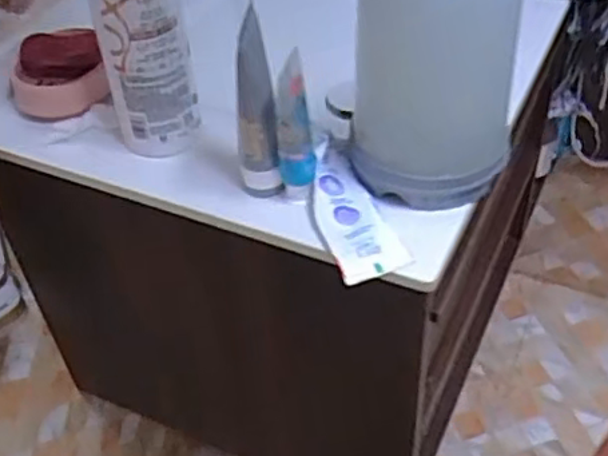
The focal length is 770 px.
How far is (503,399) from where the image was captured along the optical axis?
143.8 cm

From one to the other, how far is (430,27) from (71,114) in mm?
381

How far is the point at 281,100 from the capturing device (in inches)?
22.92

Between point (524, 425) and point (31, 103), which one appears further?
point (524, 425)

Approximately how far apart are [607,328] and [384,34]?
3.772ft

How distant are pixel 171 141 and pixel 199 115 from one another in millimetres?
35

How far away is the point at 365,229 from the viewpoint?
61.8cm

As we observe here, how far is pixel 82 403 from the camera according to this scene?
1.092 m

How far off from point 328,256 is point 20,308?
1.193 feet

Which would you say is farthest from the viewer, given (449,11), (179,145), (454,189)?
(179,145)

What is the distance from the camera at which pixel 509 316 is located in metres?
1.568

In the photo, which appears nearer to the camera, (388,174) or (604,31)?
(388,174)

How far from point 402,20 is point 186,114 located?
23.3 cm

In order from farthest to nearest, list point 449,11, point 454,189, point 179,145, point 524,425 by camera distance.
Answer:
point 524,425
point 179,145
point 454,189
point 449,11

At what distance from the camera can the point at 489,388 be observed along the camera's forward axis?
145.7 centimetres

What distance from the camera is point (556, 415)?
139.4cm

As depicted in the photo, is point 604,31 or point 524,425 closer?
point 604,31

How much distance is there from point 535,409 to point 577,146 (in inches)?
19.16

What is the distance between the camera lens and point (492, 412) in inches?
55.69

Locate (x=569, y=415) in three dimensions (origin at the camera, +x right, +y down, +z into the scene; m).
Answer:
(0.479, 0.337, 1.387)

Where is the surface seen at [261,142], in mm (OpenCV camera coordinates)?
(-34, -68, 610)

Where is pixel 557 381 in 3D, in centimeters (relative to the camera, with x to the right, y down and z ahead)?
(47.7, 28.9, 144.7)

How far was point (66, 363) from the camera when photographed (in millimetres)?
1033
